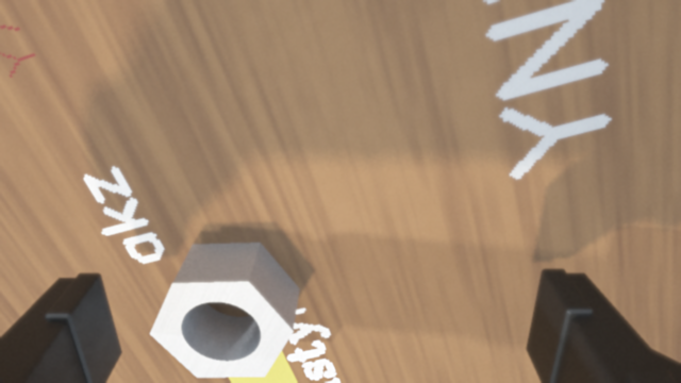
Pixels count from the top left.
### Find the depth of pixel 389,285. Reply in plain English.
Pixel 389,285 sits about 14.1 centimetres away.

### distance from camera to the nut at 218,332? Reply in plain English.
14.1 centimetres.

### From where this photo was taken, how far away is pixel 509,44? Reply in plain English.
Its depth is about 10.8 centimetres.

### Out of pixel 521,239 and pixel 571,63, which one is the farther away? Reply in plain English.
Pixel 521,239 lies farther out.

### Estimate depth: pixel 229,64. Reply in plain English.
I'd estimate 11.2 centimetres.

